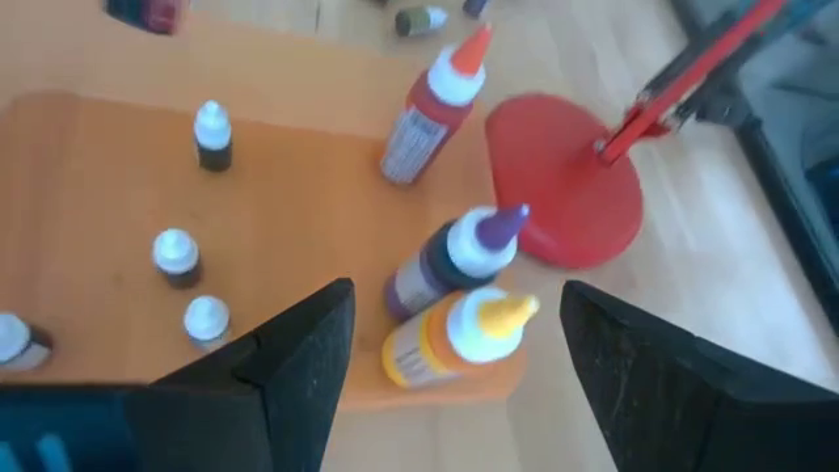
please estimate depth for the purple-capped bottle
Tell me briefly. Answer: Somewhere near 17.5 centimetres.
